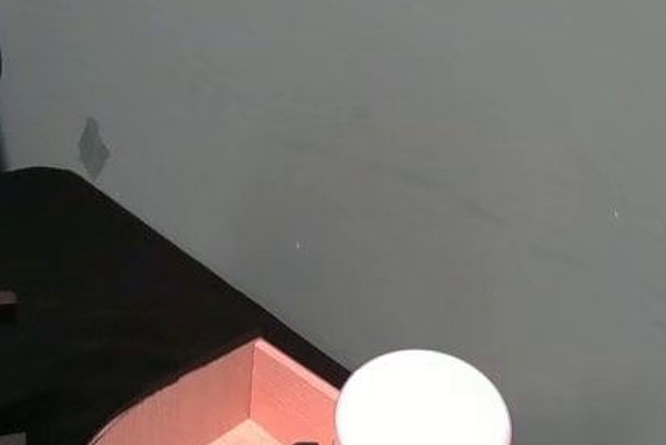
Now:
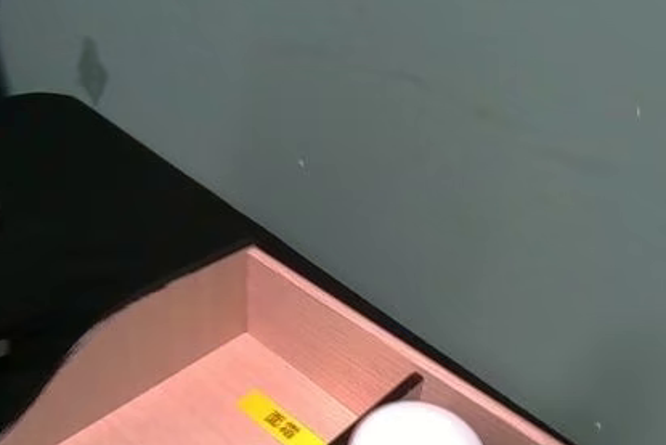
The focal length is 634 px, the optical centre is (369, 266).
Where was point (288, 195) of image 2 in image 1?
[283, 274]
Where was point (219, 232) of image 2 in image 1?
[215, 309]
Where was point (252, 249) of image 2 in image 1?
[259, 342]
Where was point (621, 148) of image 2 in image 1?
[601, 244]
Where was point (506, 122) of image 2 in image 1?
[493, 217]
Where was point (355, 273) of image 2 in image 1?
[348, 351]
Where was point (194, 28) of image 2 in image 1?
[197, 116]
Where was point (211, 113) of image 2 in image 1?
[209, 194]
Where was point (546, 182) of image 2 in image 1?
[532, 272]
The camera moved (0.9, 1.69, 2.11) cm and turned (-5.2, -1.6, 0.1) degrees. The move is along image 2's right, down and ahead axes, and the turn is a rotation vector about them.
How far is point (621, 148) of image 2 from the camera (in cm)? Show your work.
In image 1: (601, 244)
Lens distortion: small
Corrected for the turn = (601, 244) rotated by (5.2, 1.6, -0.1) degrees = (623, 185)
Disparity in y = 185 - 148 = 37 px
Pixels from centre = 185 - 266 = -81 px
Depth = (focal length * move down - pixels from centre * move ahead) / disparity = (634 * 1.69 - (-81) * 2.11) / 37 = (1071.46 - (-170.91)) / 37 = 1242.37 / 37 = 33.6 cm
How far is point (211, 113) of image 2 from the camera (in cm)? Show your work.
In image 1: (209, 194)
Lens distortion: small
Corrected for the turn = (209, 194) rotated by (5.2, 1.6, -0.1) degrees = (225, 136)
Disparity in y = 136 - 113 = 23 px
Pixels from centre = 136 - 266 = -130 px
Depth = (focal length * move down - pixels from centre * move ahead) / disparity = (634 * 1.69 - (-130) * 2.11) / 23 = (1071.46 - (-274.3)) / 23 = 1345.76 / 23 = 58.5 cm
